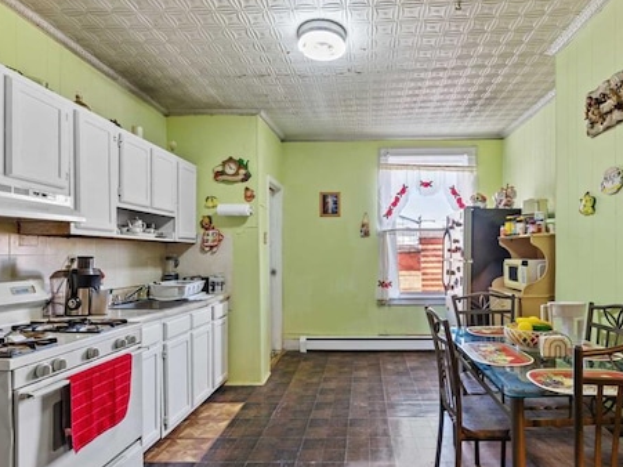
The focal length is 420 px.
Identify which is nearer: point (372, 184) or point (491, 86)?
point (491, 86)

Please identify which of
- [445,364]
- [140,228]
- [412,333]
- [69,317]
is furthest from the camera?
[412,333]

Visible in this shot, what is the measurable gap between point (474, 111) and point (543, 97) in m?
0.65

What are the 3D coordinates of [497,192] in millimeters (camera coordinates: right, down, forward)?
(2098, -455, 4495)

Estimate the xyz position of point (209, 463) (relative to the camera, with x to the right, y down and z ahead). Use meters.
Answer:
(-0.62, 1.42, 2.57)

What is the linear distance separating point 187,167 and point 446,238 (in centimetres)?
300

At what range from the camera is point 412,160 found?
16.9 feet

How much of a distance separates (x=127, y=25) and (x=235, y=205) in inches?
66.7

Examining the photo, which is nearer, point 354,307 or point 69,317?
point 69,317

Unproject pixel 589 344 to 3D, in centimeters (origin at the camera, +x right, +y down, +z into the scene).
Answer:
(148, 59, 204)

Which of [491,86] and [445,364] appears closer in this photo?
[445,364]

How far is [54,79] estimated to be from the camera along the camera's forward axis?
114 inches

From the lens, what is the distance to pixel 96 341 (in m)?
2.12

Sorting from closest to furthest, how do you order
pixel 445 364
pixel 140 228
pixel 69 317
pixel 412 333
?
pixel 445 364 < pixel 69 317 < pixel 140 228 < pixel 412 333

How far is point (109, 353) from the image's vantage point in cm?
221

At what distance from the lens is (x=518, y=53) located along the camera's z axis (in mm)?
2905

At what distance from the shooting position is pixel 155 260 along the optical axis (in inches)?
158

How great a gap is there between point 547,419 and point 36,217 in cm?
250

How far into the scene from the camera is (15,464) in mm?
1675

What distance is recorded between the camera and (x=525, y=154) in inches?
168

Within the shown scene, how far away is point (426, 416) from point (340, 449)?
846 mm

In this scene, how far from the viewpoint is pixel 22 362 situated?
1.71 meters

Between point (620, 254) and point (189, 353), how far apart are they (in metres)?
2.95
